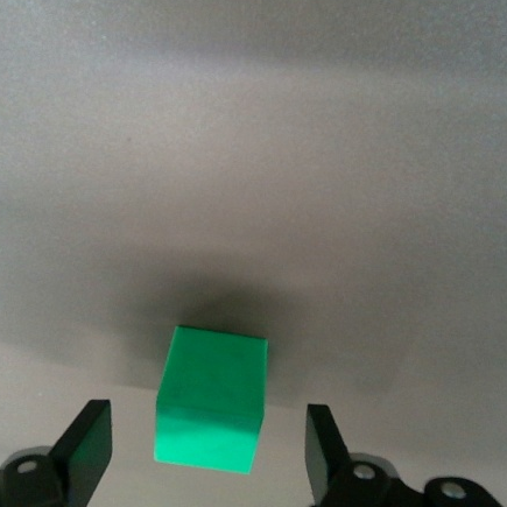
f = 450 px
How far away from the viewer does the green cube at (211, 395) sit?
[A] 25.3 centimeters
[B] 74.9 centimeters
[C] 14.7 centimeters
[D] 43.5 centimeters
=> [C]
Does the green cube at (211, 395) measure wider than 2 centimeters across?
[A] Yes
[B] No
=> [A]
